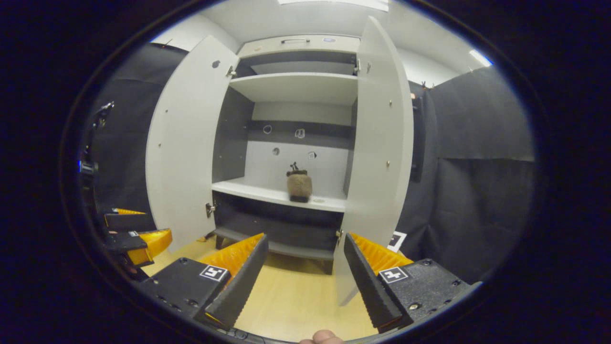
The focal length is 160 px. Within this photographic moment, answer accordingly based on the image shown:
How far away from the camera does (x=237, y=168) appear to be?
648 mm

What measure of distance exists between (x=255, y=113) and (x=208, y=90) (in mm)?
357

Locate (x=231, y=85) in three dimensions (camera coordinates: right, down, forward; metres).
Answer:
(-0.289, -0.395, 0.436)

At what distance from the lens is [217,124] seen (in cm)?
44.5

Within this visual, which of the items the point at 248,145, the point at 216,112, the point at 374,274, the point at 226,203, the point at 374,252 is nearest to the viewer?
the point at 374,274

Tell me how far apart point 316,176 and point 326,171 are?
0.166 ft

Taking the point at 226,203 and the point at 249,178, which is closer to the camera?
the point at 226,203

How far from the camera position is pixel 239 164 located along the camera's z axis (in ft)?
2.19

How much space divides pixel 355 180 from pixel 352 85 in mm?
350

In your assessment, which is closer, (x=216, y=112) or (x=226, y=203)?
(x=216, y=112)

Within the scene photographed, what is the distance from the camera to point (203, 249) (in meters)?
0.48

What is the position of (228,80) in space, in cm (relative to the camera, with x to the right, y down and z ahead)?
(-29.0, -39.9, 40.1)

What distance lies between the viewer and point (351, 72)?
0.49m

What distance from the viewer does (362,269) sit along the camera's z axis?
8.6 cm

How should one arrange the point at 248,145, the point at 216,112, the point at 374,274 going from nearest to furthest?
1. the point at 374,274
2. the point at 216,112
3. the point at 248,145

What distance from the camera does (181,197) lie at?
1.083ft

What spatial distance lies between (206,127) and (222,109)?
0.11 meters

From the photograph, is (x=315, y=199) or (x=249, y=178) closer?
(x=315, y=199)

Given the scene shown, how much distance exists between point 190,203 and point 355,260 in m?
0.48

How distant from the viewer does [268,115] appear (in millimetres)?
674

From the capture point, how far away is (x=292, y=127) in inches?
26.20

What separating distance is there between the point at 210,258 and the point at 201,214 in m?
0.45

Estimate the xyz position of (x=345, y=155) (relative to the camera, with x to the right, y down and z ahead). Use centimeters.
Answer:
(16.8, -10.2, 64.8)
